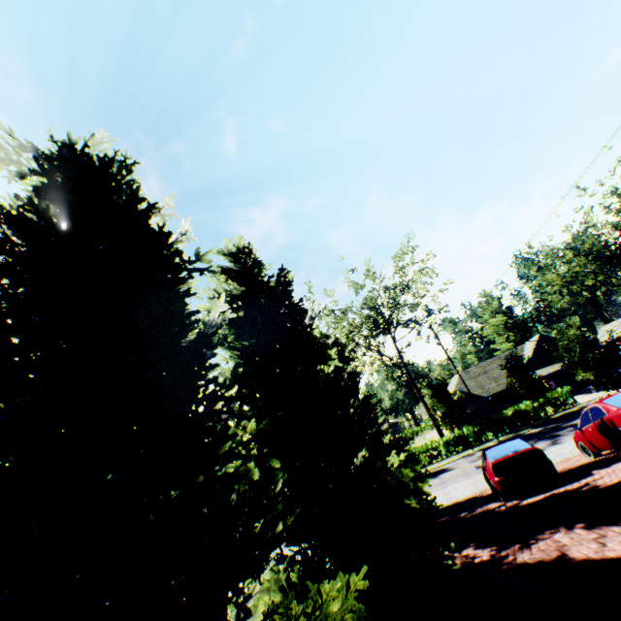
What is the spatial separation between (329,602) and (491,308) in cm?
8378

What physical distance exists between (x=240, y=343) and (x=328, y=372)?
112 inches

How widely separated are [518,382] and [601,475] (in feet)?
73.6

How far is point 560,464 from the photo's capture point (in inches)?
573

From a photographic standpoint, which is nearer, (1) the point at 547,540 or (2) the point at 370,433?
(1) the point at 547,540

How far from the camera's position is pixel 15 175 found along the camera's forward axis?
3.91 meters

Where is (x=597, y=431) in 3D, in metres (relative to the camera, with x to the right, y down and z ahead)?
(9.87, 4.16, 10.69)

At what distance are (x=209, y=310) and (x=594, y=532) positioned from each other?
32.4ft

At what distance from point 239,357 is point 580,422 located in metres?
12.9

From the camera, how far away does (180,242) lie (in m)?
4.07

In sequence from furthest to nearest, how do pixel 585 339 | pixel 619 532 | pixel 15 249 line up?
pixel 585 339, pixel 619 532, pixel 15 249

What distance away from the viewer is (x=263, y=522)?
303 cm

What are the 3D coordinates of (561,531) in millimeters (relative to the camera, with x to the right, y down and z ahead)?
(4983, 4385, 6168)

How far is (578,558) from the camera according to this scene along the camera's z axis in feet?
16.9

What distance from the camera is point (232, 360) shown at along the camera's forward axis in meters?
8.58

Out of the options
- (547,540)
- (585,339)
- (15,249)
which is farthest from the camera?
(585,339)

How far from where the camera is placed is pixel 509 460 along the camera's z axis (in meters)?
10.1

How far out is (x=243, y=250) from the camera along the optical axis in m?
10.3

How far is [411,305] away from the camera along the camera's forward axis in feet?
123

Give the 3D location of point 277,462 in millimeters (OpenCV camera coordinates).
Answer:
(-341, 1591, 3254)

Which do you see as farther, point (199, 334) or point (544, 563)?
point (544, 563)

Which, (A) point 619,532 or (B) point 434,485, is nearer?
(A) point 619,532

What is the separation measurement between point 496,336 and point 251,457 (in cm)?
9042
